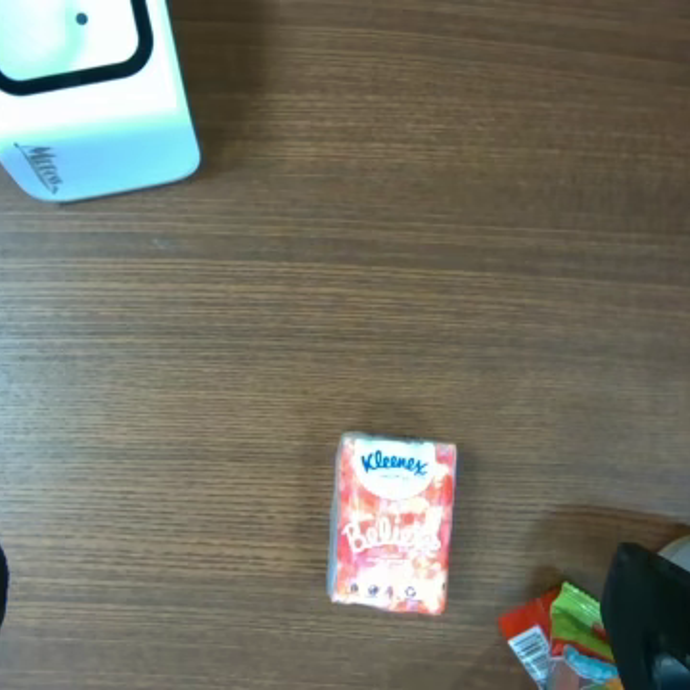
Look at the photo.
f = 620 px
- Going by the photo, to move the colourful candy bag @ (562,633) to where the small pink Kleenex tissue pack is, would you go right or left?
= left
- Which is it in the photo: is the colourful candy bag @ (562,633) to the left or to the right of the white barcode scanner?
= right
- Down or up in the picture: which way must the small pink Kleenex tissue pack go to end up at the white barcode scanner?
= up
- Is the small pink Kleenex tissue pack too wide for a 80 mm grip? Answer yes or no.
= No
- in the photo, does the small pink Kleenex tissue pack have to go down or up to get to the colourful candy bag @ (562,633)?
= down
